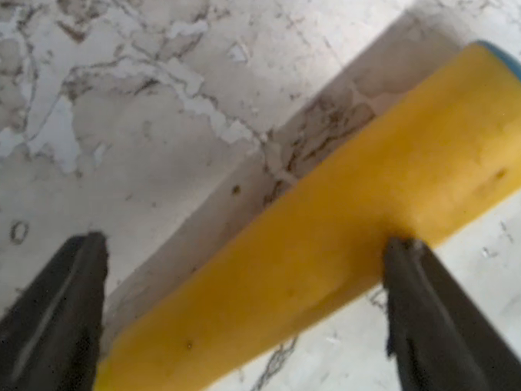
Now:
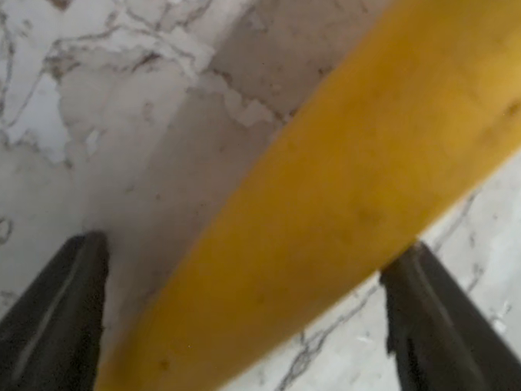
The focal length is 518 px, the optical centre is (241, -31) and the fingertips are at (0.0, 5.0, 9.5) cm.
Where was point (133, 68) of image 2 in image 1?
[135, 91]
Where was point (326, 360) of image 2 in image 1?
[299, 359]
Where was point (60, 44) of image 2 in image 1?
[76, 70]
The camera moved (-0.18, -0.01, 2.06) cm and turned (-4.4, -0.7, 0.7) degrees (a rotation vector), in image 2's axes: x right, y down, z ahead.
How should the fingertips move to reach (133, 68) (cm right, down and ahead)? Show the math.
Same point in image 1: (135, 91)
Lens distortion: small, but non-square pixels can throw off triangulation
Estimated depth ≈ 9.0 cm
Right of the camera = (x - centre x) × depth / focal length = (133 - 241) × 9.0 / 518 = -1.9 cm
Down from the camera = (y - centre y) × depth / focal length = (68 - (-31)) × 9.0 / 518 = 1.7 cm
From the fingertips = (right, down, depth) - fingertips = (-1.9, 1.7, 9.0) - (0.0, 5.0, 9.5) = (-1.9, -3.3, -0.5) cm
Would the fingertips close on that exact spot? no
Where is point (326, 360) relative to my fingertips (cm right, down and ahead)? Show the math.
Same point in image 1: (299, 359)
Lens distortion: small
Without the rotation = (299, 359) rotated by (4.4, 0.7, -0.7) degrees = (307, 300)
Shift in y = 300 - 360 = -60 px
Pixels from centre = 300 - (-31) = 331 px
Depth = (focal length × move down - pixels from centre × move ahead) / shift = (518 × (-0.01) - 331 × 2.06) / (-60) = (-5.18 - 681.86) / (-60) = -687.04 / (-60) = 11.5 cm
Right of the camera ≈ 1.9 cm
Down from the camera ≈ 8.2 cm
From the fingertips = (right, down, depth) - fingertips = (1.9, 8.2, 11.5) - (0.0, 5.0, 9.5) = (1.9, 3.2, 2.0) cm
Would the fingertips close on that exact spot? no
